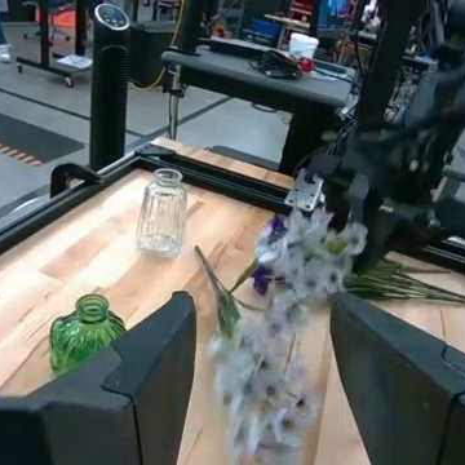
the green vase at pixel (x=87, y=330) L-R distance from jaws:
Left 12.8 cm
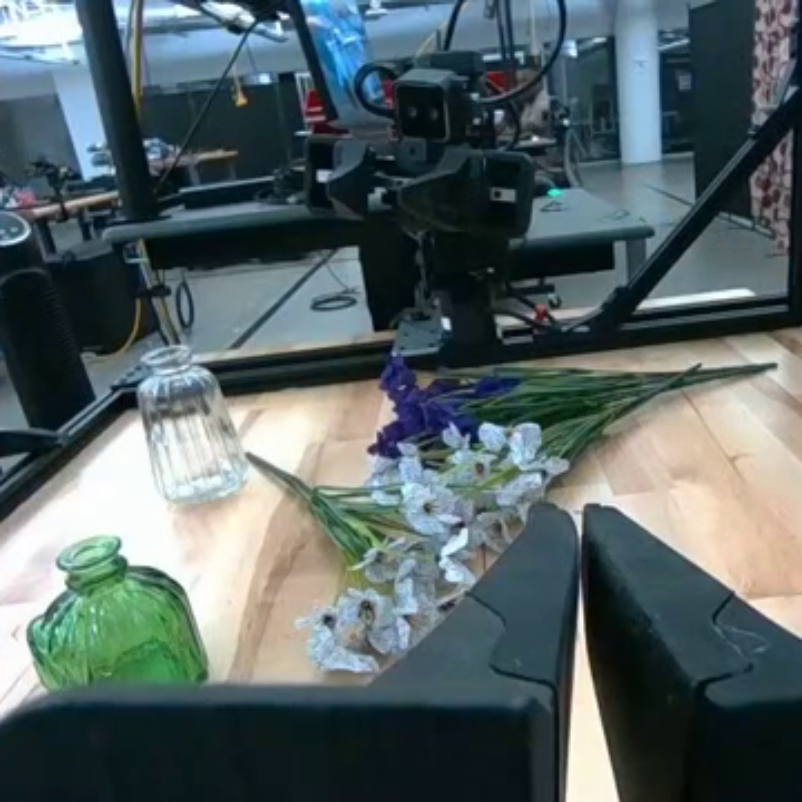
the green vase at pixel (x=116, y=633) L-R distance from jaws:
Left 18.7 cm
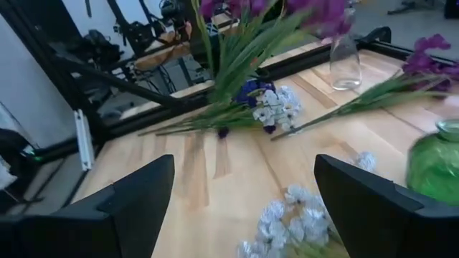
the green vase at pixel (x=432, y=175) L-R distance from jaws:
Right 18.8 cm
